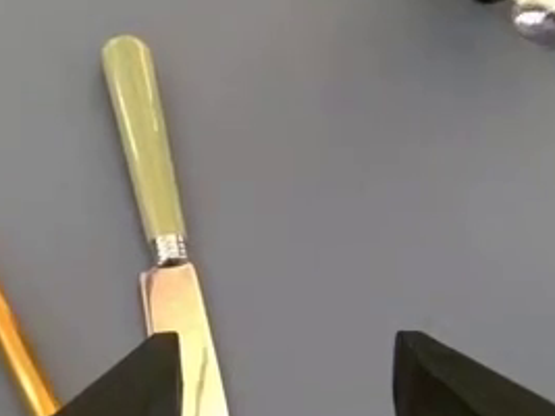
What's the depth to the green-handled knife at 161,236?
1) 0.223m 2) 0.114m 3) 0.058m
1
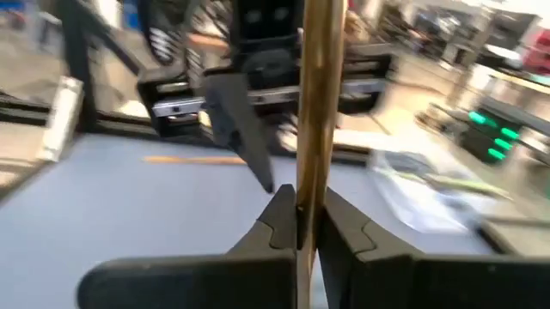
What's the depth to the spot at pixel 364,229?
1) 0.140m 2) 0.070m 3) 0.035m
2
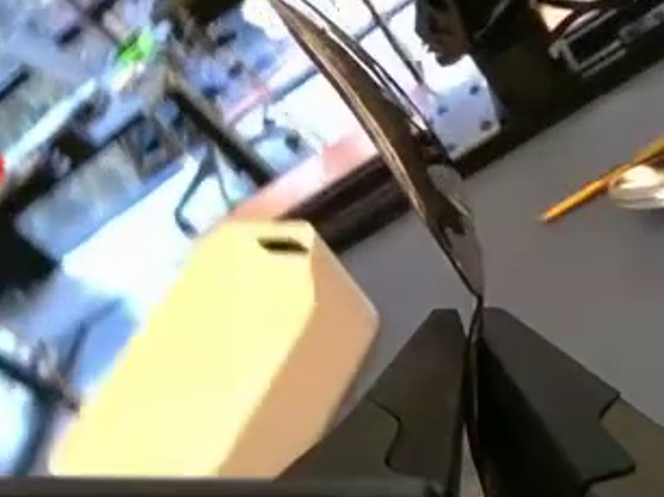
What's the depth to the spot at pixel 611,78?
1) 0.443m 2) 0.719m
1
